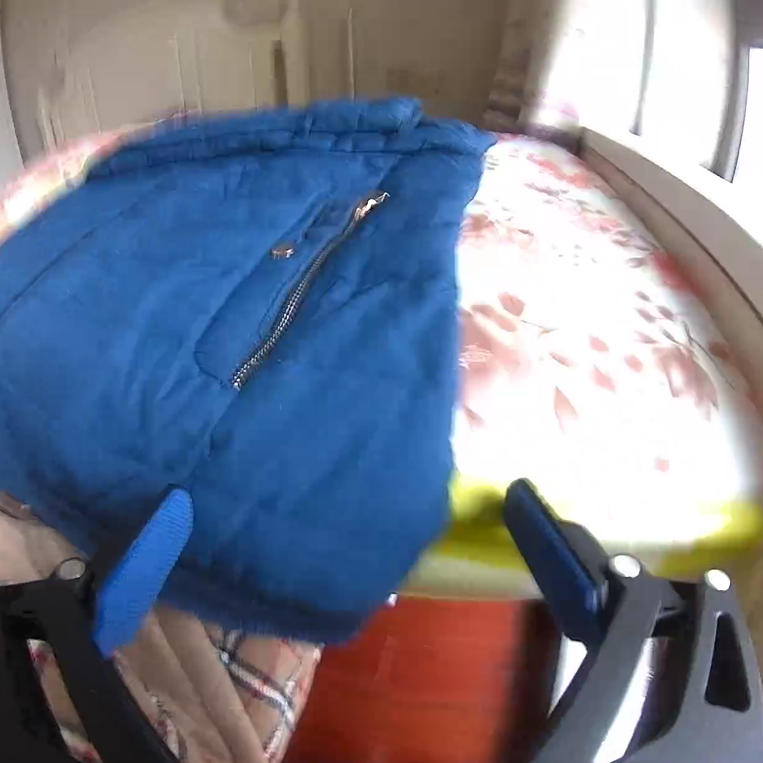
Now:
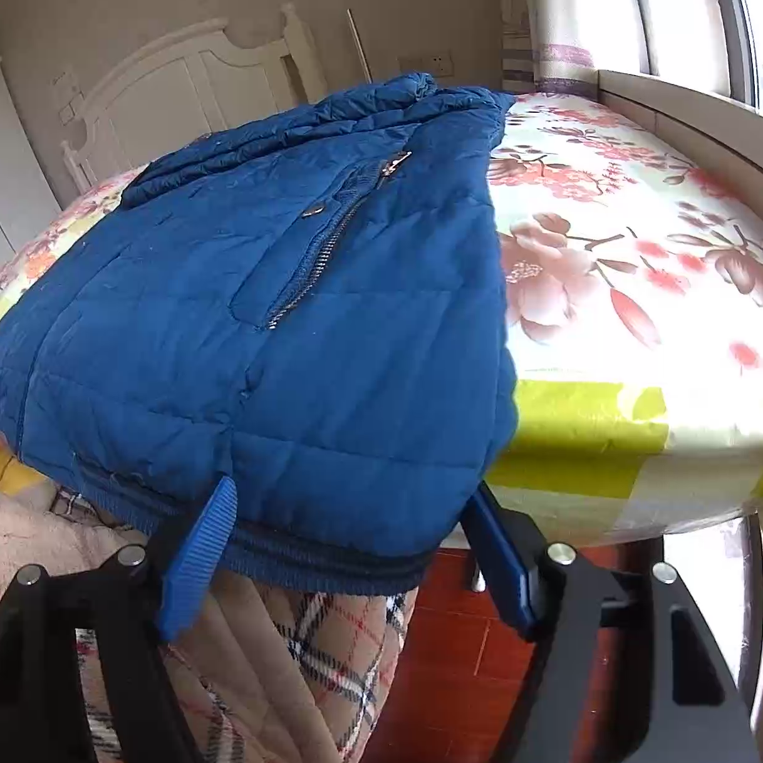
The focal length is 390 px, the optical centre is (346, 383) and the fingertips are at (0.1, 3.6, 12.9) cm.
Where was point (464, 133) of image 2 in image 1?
[443, 186]
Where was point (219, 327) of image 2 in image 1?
[184, 375]
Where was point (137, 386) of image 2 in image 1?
[97, 423]
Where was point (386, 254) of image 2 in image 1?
[353, 329]
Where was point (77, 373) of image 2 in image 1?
[32, 388]
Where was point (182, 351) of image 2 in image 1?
[147, 400]
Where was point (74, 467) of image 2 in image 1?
[21, 479]
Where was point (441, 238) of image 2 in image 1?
[407, 324]
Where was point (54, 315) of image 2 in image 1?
[6, 302]
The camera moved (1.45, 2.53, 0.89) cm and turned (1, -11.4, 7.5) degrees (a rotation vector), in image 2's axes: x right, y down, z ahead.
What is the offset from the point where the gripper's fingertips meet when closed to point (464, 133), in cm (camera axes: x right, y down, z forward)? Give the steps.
In image 1: (443, 186)
Lens distortion: too large to triangulate
Depth by eye ≈ 22.3 cm
Right of the camera ≈ 8.3 cm
Down from the camera ≈ -17.6 cm
From the fingertips = (right, down, depth) - fingertips = (8.3, -17.6, 22.3) - (0.1, 3.6, 12.9) = (8.2, -21.2, 9.4) cm
Between the fingers? no
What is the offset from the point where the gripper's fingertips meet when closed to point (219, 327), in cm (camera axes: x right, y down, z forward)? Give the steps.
In image 1: (184, 375)
Lens distortion: small
Without the rotation = (184, 375) rotated by (-1, 11.4, -7.5) degrees = (270, 397)
Shift in y = 397 - 327 = 70 px
Pixels from centre = 397 - 383 = 14 px
Depth = (focal length * move down - pixels from centre * move ahead) / shift = (390 * 2.53 - 14 * 0.89) / 70 = (986.7 - 12.46) / 70 = 974.24 / 70 = 13.9 cm
Right of the camera ≈ -4.7 cm
Down from the camera ≈ -2.1 cm
From the fingertips = (right, down, depth) - fingertips = (-4.7, -2.1, 13.9) - (0.1, 3.6, 12.9) = (-4.8, -5.7, 1.0) cm
Between the fingers? no
